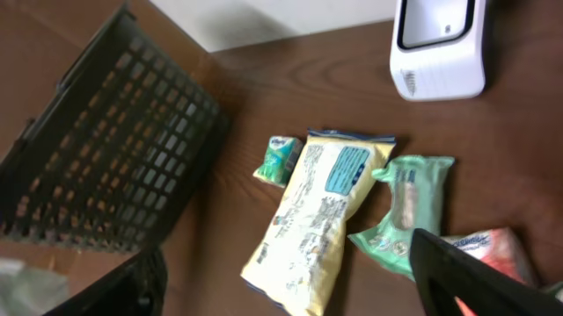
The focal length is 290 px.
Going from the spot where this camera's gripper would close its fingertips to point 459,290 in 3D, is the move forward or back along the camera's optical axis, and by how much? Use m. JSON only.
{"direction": "back", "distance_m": 0.024}

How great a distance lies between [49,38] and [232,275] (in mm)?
766

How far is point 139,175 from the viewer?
49.1cm

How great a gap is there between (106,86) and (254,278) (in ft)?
1.16

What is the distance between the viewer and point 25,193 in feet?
1.28

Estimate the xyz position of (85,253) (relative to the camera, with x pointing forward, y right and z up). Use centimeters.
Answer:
(79.6, -54.4, -27.2)

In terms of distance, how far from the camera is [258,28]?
0.67m

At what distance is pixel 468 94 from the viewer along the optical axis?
30.0 cm

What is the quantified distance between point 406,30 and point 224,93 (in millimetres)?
487

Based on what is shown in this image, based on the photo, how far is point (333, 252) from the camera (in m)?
0.29

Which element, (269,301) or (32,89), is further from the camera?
(32,89)

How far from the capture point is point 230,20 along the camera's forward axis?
703 millimetres

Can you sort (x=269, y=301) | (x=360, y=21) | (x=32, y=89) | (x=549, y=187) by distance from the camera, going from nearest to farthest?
(x=549, y=187), (x=269, y=301), (x=360, y=21), (x=32, y=89)

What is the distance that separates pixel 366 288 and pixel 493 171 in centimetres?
16.2

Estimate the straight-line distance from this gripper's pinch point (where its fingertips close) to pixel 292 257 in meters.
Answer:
0.22

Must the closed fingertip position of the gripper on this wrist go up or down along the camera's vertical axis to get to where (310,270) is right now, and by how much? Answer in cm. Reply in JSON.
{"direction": "down", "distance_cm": 7.7}

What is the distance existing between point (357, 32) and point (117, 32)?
0.38 meters

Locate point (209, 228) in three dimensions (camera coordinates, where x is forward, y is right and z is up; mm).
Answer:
(489, -118, -123)

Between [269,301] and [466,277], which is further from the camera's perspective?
[269,301]

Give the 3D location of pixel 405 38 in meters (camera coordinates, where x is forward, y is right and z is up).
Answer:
(0.309, 0.138, 0.130)

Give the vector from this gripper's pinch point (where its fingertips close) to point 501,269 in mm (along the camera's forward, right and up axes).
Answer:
(103, 156, -45)

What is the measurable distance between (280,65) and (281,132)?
0.608 feet

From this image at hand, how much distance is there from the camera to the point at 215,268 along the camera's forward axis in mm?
433

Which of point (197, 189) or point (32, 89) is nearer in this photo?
point (197, 189)

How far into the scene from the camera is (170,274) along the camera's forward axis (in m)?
0.50

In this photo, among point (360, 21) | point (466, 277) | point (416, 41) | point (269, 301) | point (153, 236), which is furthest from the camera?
point (153, 236)

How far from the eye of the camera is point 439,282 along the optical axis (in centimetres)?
7.9
